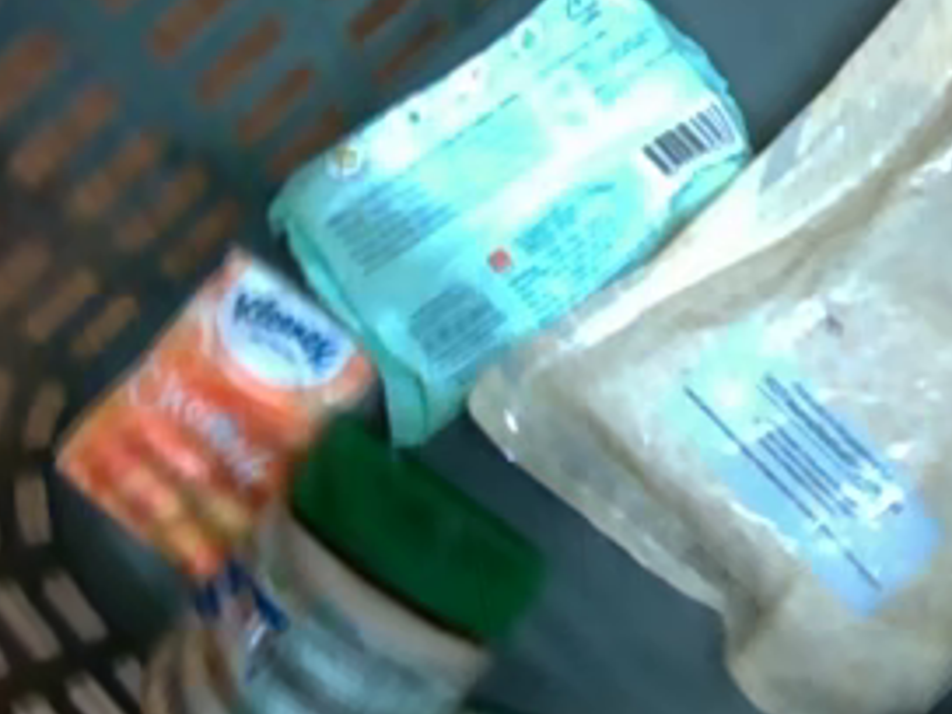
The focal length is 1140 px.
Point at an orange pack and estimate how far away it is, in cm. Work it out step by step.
Pixel: (180, 453)
Endpoints: (125, 523), (310, 299)
Apparent size = √((310 - 125)² + (523 - 299)²) = 291 px
Physical size ≈ 7.4 cm
Depth = focal length · physical size / apparent size = 1140 · 7.4 / 291 = 29.0 cm
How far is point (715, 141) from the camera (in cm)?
29.7
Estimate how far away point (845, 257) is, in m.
0.290
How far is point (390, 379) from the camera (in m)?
0.289
